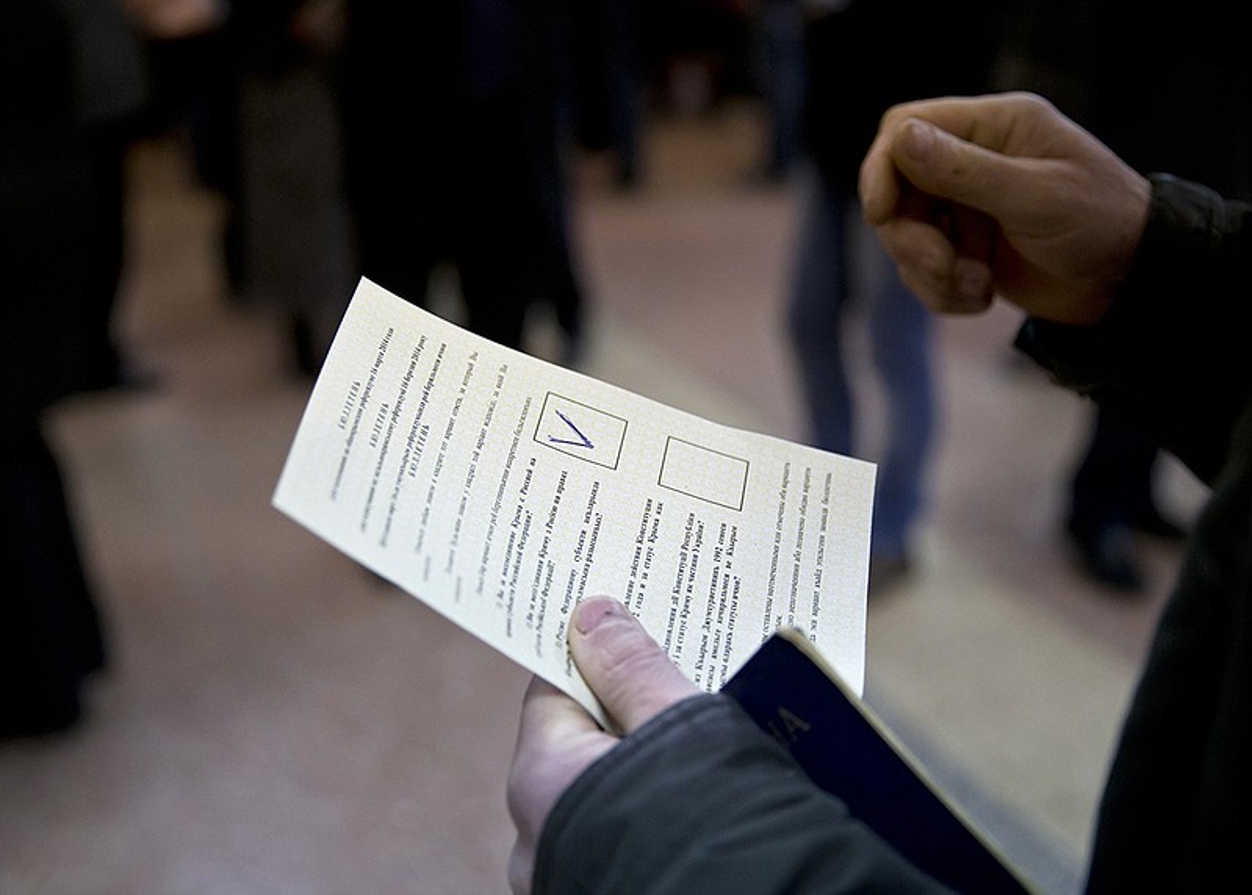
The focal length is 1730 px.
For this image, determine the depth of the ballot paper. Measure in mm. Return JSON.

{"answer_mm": 578}

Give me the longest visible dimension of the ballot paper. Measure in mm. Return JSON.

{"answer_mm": 195}

